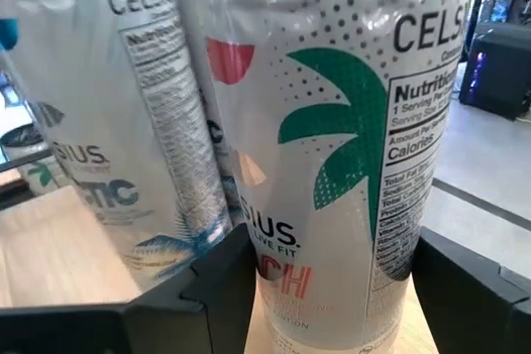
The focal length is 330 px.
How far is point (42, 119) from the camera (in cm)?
10.5
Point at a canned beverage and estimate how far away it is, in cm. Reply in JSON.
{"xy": [92, 54], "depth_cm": 9.3}
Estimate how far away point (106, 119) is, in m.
0.104
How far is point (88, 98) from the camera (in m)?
0.099
